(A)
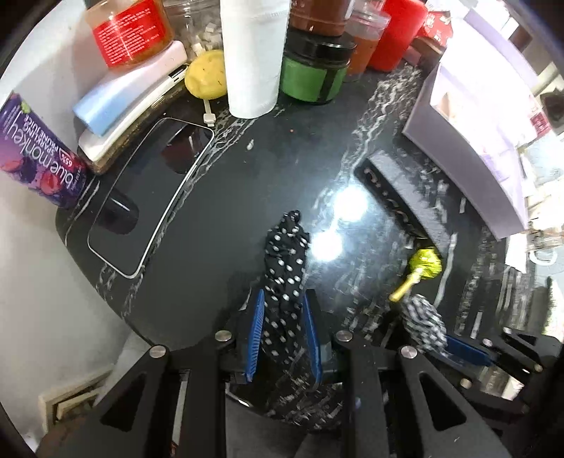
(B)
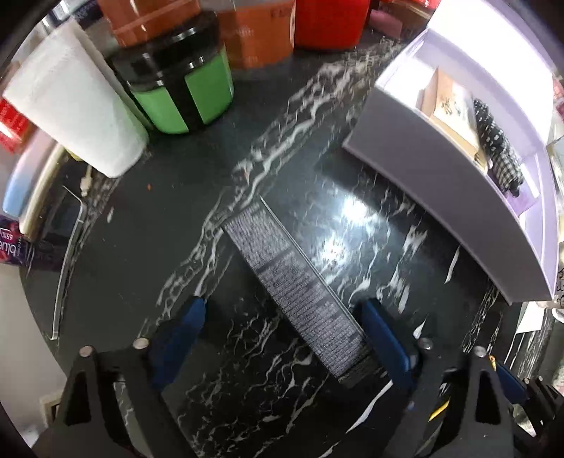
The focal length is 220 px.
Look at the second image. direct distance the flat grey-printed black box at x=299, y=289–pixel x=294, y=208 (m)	0.05
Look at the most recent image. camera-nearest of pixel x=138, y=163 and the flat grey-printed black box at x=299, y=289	flat grey-printed black box at x=299, y=289
